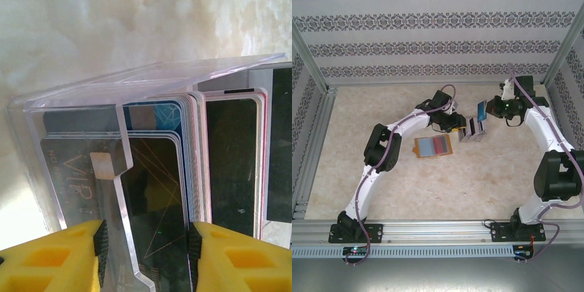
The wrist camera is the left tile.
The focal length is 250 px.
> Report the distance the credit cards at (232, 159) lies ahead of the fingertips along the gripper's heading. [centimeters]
Approximately 1.9 cm
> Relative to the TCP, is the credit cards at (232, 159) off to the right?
Yes
